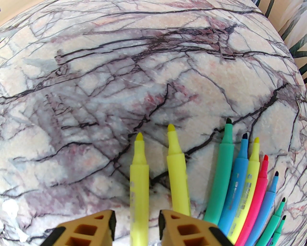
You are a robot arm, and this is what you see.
Looking down the gripper's axis, the fingertips are behind the yellow pen at (139, 173) by 31 mm.
